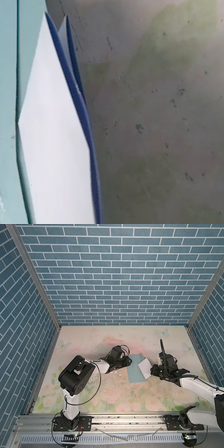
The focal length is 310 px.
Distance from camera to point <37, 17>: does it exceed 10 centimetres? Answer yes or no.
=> Yes.
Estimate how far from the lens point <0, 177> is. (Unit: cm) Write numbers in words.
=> Eighteen centimetres.
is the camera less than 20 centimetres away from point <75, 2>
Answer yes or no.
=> Yes.
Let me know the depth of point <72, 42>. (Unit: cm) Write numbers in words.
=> Seventeen centimetres.
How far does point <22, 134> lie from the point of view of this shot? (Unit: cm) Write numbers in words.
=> Eighteen centimetres.
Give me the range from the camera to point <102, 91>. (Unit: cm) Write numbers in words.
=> Sixteen centimetres.
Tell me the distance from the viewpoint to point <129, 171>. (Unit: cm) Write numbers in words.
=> Fifteen centimetres.
